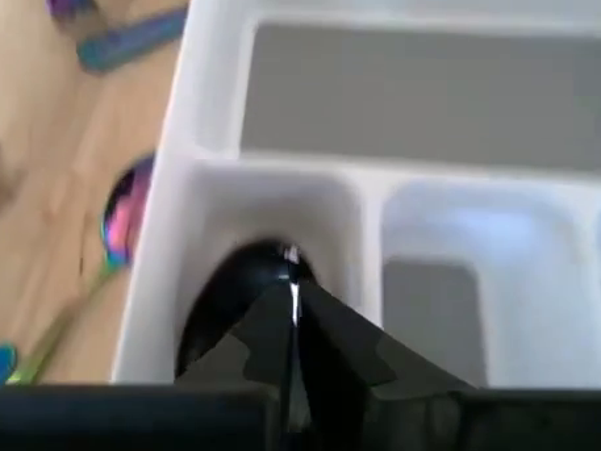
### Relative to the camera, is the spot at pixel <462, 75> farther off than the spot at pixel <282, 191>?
Yep.

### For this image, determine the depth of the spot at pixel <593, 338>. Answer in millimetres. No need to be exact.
Around 129 millimeters.

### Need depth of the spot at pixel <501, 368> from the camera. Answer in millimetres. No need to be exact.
I'd estimate 157 millimeters.

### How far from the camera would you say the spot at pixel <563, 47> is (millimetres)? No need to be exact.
The spot at pixel <563, 47> sits about 216 millimeters away.

